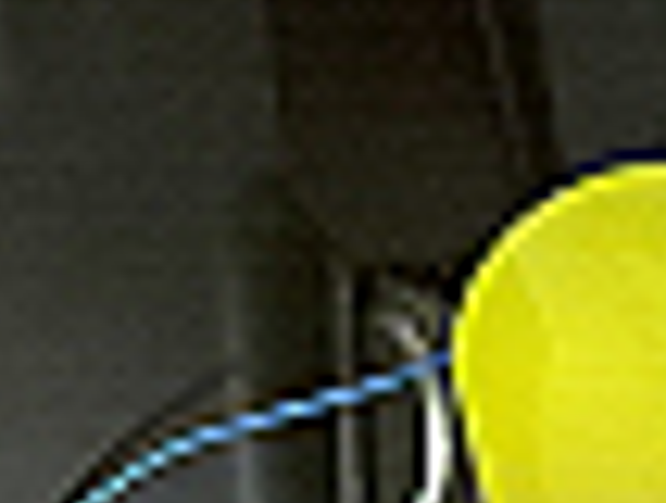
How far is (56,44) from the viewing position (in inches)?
20.22

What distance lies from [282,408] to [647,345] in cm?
32.9

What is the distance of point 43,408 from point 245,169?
0.145 m

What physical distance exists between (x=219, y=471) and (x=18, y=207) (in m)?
0.146

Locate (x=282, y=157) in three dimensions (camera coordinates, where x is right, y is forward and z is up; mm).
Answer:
(-26, 595, 50)

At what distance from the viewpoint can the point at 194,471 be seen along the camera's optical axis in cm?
50.8

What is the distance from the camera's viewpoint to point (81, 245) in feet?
1.658

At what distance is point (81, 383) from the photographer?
0.495 metres

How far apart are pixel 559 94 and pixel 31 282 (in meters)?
0.343

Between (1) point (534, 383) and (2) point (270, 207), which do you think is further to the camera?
(2) point (270, 207)

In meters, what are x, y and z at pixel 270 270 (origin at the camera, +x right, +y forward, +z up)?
(-0.030, 0.543, -0.008)

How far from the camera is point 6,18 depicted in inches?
19.88

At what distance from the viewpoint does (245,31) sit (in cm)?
55.9

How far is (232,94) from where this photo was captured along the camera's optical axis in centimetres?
55.0

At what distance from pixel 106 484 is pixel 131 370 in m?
0.048

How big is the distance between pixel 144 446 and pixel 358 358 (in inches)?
3.95

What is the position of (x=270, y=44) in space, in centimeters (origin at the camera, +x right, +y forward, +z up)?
(-3.2, 56.4, 10.4)

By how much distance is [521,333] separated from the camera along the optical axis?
19.3cm

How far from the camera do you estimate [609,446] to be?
16.6 cm
